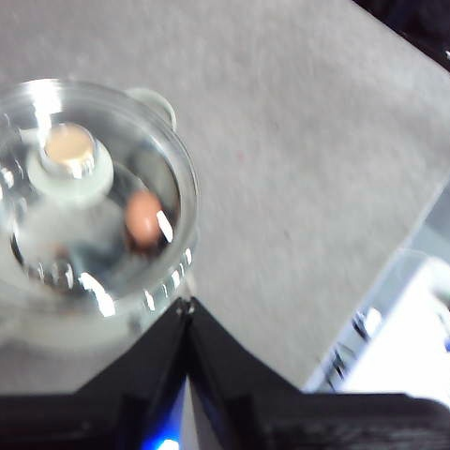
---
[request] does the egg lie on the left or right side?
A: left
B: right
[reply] A
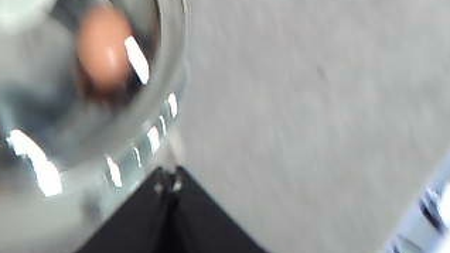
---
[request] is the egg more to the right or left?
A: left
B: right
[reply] A
